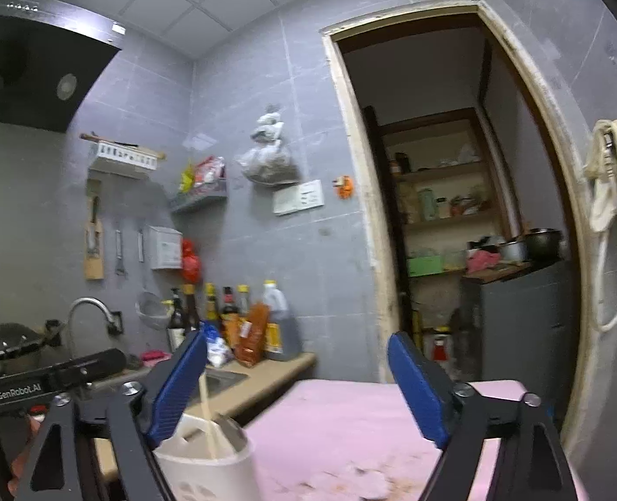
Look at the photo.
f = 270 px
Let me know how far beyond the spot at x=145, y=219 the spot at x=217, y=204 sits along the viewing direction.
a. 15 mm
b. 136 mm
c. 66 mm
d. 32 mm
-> b
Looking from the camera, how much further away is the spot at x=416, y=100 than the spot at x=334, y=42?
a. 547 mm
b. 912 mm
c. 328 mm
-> b
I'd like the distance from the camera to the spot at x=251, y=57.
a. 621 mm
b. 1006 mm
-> b
